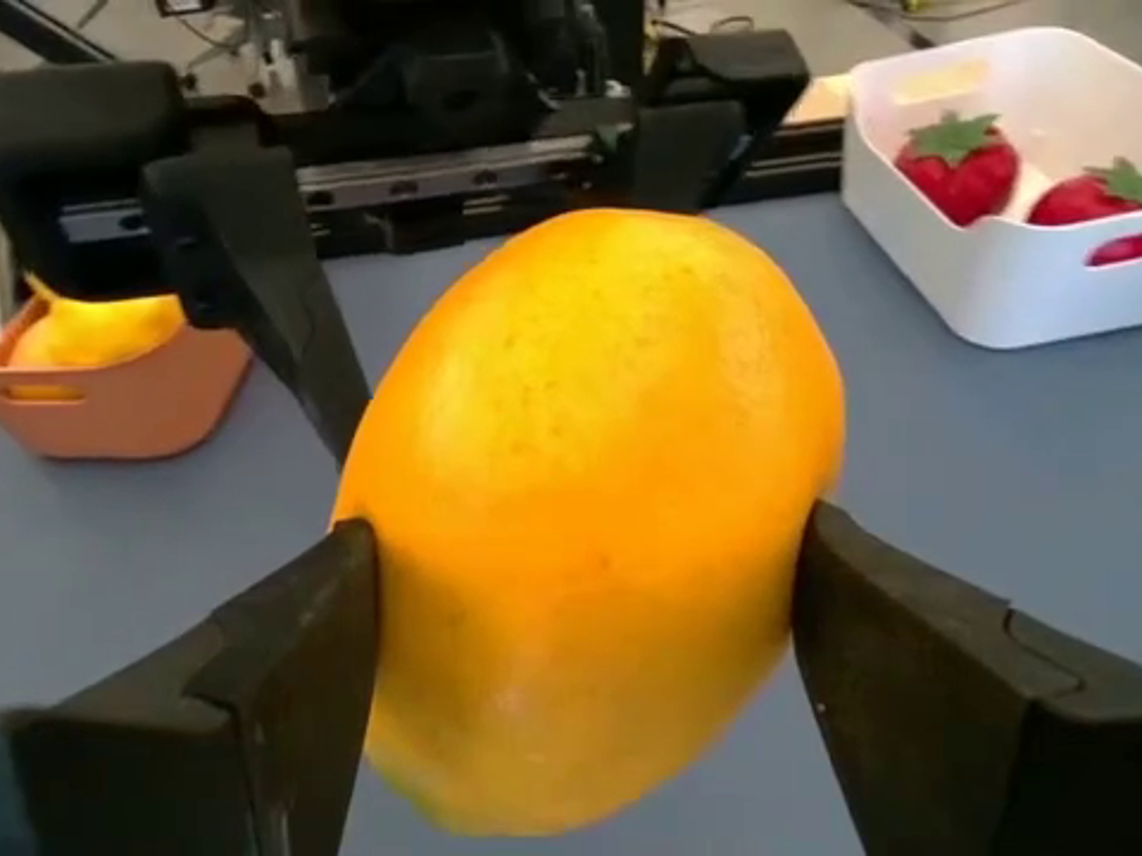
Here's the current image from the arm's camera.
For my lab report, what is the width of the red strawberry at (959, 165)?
59 mm
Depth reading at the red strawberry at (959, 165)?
416 mm
